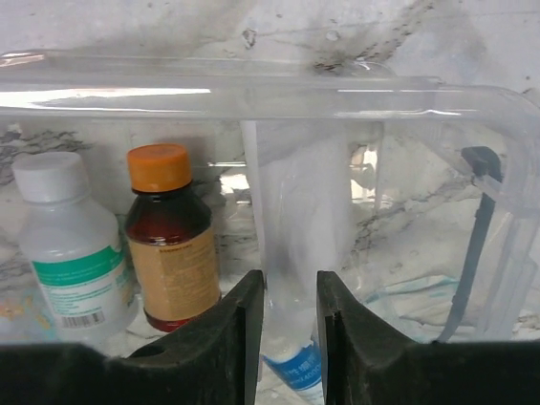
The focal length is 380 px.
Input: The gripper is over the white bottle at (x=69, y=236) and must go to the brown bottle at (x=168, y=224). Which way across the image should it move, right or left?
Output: right
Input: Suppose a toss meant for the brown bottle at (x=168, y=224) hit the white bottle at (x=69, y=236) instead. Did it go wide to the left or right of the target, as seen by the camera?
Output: left
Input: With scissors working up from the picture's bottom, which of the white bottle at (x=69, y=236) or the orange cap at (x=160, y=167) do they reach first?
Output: the white bottle
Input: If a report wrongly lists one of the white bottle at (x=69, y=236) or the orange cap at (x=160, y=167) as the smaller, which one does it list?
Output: the white bottle
